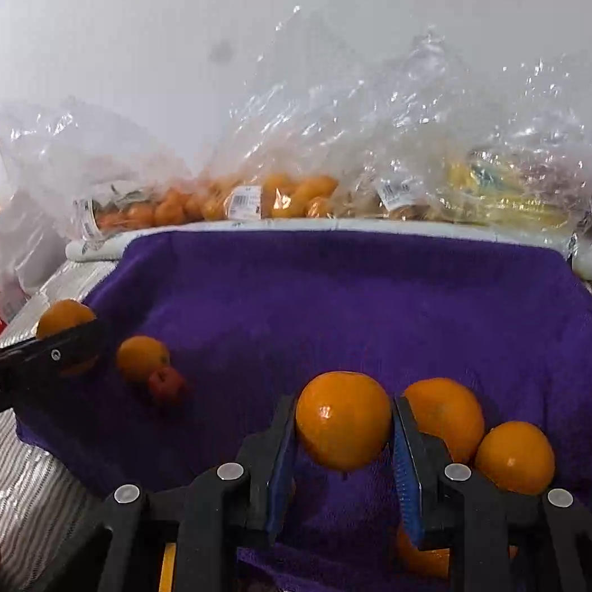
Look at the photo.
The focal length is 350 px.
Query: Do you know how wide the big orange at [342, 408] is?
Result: 2.9 centimeters
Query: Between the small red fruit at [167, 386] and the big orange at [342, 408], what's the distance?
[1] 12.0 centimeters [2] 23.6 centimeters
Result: 1
